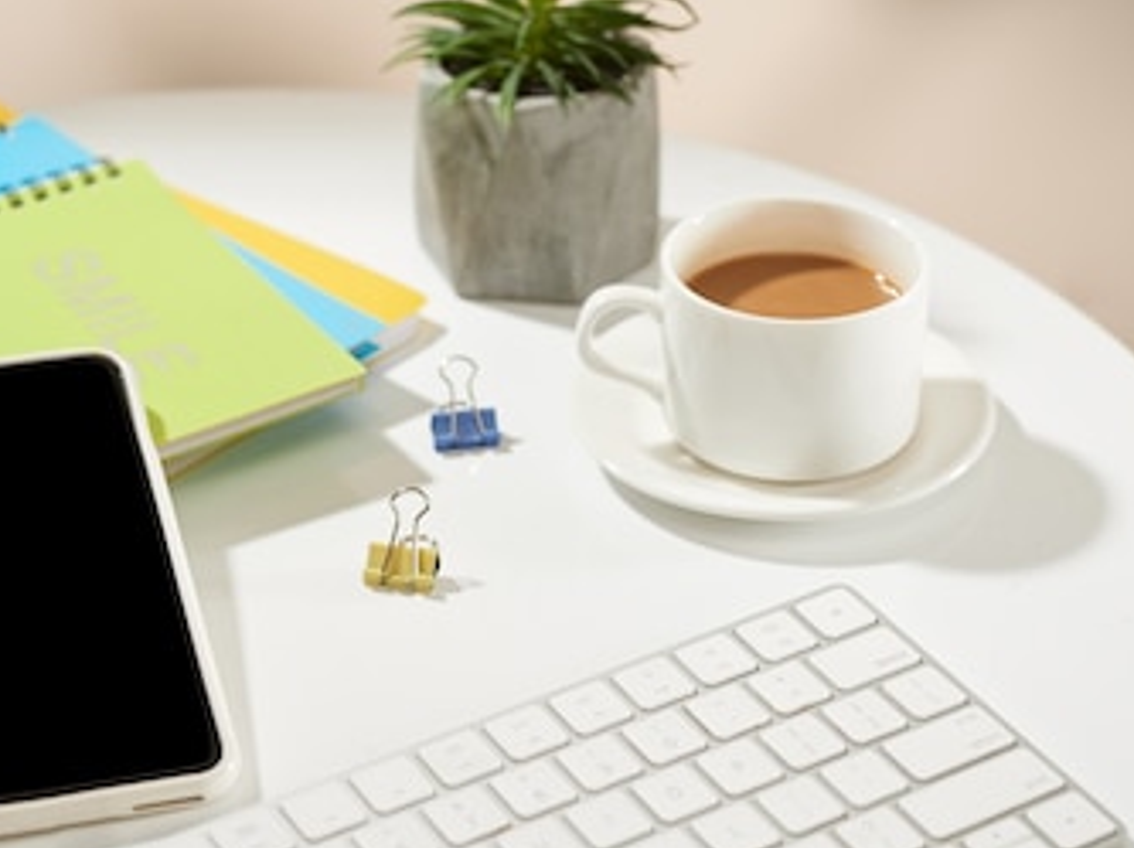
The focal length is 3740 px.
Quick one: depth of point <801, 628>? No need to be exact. 991 mm.
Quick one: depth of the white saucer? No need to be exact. 1040 mm.
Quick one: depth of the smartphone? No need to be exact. 976 mm.
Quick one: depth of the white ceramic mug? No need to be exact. 1026 mm.
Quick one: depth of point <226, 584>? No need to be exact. 1027 mm.
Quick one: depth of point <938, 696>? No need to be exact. 967 mm.
